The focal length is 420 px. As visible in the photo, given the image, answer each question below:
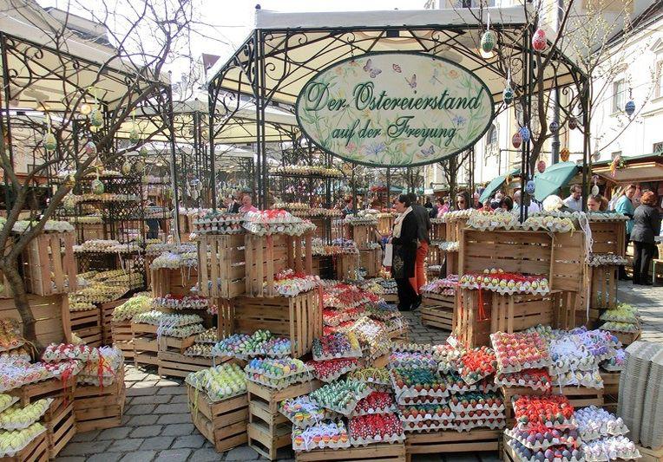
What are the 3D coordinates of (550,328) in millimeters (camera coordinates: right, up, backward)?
(2204, -977, -4258)

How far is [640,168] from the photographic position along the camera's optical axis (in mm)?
11227

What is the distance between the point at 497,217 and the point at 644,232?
7.70 meters

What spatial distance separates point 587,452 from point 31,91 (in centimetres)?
1021

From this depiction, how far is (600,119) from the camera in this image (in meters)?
18.4

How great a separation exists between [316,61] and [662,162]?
9441 millimetres

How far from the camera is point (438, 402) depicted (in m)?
3.67

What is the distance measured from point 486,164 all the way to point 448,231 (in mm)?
23456

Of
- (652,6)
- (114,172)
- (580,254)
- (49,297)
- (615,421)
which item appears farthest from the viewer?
(652,6)

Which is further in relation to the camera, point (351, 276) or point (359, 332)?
point (351, 276)

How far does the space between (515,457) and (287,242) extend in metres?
3.12

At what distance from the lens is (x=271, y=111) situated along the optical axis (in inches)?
438

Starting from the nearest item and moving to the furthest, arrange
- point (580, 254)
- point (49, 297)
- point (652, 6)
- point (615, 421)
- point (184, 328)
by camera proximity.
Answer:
1. point (615, 421)
2. point (580, 254)
3. point (49, 297)
4. point (184, 328)
5. point (652, 6)

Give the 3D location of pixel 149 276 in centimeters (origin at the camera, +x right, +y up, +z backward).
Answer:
(-342, -85, -796)

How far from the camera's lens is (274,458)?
11.9ft

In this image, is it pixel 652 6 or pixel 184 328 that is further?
pixel 652 6

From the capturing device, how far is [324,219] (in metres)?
9.38

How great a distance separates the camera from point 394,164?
167 inches

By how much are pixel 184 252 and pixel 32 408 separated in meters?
2.92

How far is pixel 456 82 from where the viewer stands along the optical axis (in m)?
4.17

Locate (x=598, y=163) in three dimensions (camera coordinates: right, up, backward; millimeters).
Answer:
(7918, 2009, -12562)

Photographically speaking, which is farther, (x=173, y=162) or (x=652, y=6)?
(x=652, y=6)

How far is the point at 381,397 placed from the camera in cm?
381
